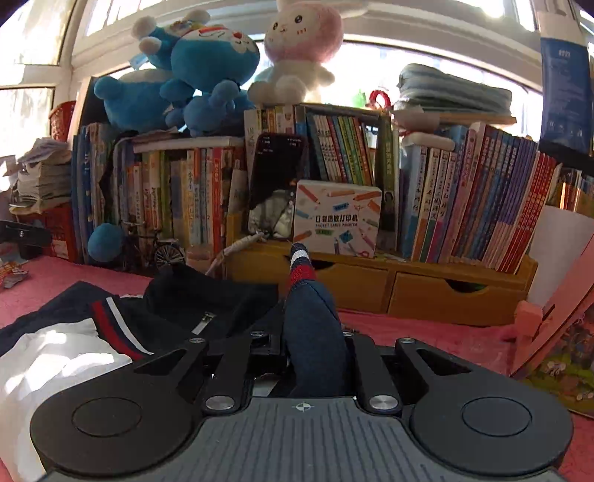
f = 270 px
Of pixel (x=410, y=126) and pixel (x=428, y=59), the camera is closer to pixel (x=410, y=126).
Looking through the camera, pixel (x=377, y=252) is about 40 centimeters away.
In camera coordinates, pixel (x=108, y=271) has a depth of 44 centimeters.
Measured in 3D, the distance from pixel (x=311, y=169) to pixel (x=258, y=214) is 11 centimeters.
Pixel (x=311, y=169) appears at a camera distance of 42 centimeters.
